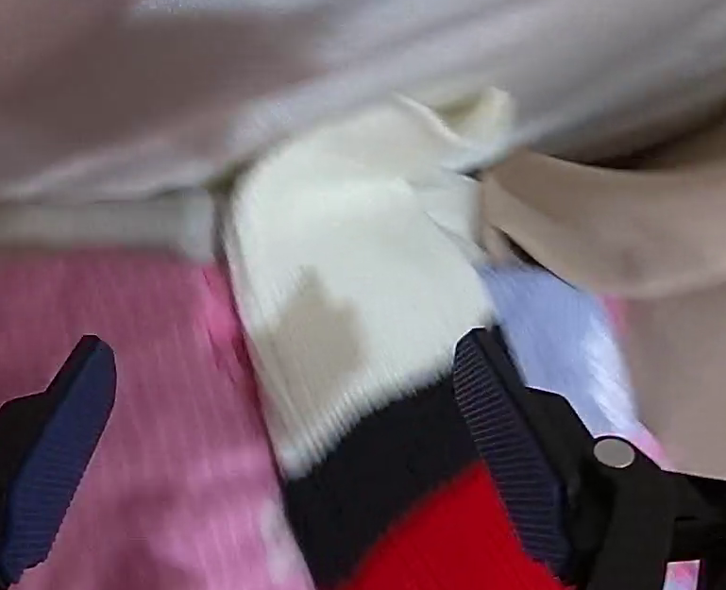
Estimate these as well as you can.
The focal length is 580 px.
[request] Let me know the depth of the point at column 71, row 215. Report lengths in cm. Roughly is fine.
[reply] 16 centimeters.
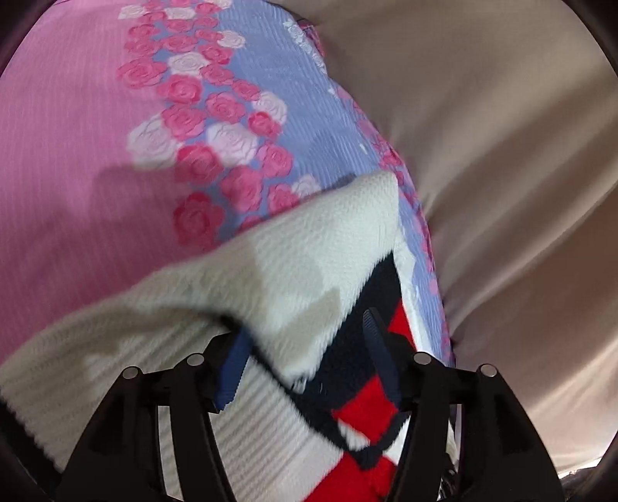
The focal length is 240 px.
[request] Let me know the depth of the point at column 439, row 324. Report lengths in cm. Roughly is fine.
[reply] 42 centimeters.
